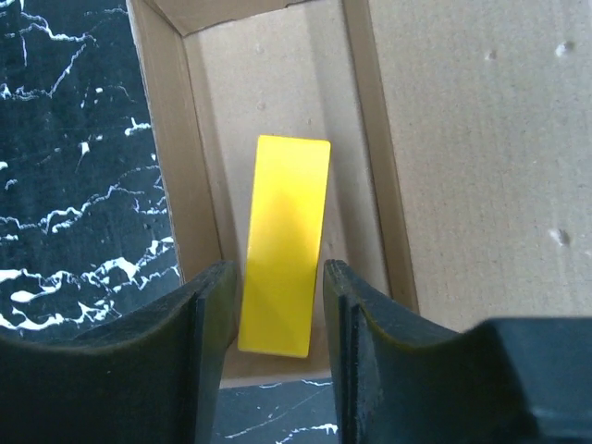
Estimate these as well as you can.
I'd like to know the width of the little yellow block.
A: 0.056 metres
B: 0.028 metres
B
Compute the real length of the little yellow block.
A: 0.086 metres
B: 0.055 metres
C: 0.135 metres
A
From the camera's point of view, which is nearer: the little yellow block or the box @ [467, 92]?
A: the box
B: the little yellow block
A
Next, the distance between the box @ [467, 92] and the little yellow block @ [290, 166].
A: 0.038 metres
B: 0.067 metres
B
